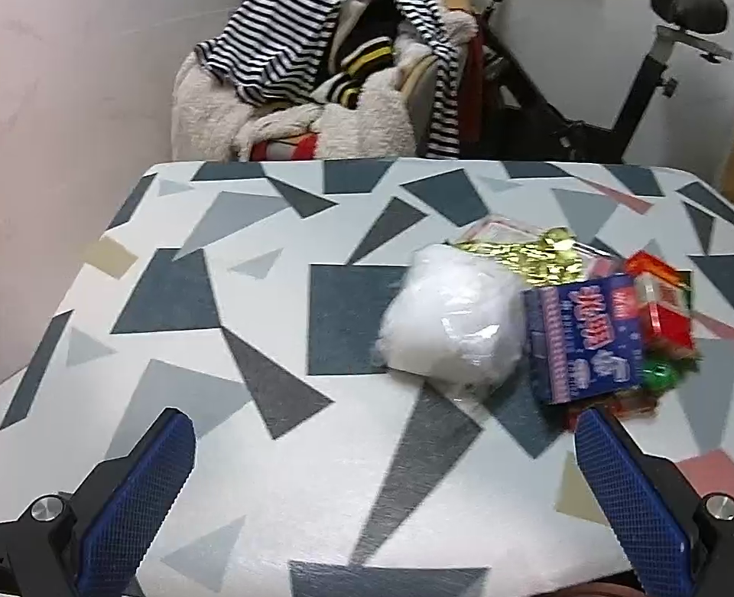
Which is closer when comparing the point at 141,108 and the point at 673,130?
the point at 141,108

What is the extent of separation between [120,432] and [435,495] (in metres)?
0.237

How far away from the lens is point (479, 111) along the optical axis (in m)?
1.058

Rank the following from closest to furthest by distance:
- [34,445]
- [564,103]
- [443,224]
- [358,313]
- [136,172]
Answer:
1. [34,445]
2. [358,313]
3. [443,224]
4. [136,172]
5. [564,103]

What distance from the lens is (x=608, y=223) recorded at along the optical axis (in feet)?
1.774

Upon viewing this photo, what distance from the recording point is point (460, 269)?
0.356 m

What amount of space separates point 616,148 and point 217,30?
1.072 m

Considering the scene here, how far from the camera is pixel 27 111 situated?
75.2 cm

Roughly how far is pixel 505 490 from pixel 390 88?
26.80 inches

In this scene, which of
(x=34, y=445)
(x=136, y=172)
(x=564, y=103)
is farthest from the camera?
(x=564, y=103)

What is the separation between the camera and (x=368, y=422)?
33.2 cm

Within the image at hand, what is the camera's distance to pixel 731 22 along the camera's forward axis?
81.9 cm

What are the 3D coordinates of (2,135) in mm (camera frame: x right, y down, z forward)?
(-779, -332, 731)

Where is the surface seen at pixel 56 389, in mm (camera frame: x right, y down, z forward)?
(-272, 83, 341)

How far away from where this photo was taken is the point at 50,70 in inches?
29.53

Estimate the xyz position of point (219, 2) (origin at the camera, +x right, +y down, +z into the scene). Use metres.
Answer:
(-0.382, -0.740, 0.977)

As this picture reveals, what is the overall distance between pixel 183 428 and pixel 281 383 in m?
0.253

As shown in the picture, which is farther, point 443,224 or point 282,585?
point 443,224

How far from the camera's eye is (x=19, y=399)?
328 mm

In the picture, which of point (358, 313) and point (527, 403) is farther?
point (358, 313)

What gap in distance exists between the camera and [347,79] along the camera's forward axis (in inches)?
33.14

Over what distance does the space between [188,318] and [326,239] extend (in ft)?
0.583

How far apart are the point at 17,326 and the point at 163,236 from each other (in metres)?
0.786
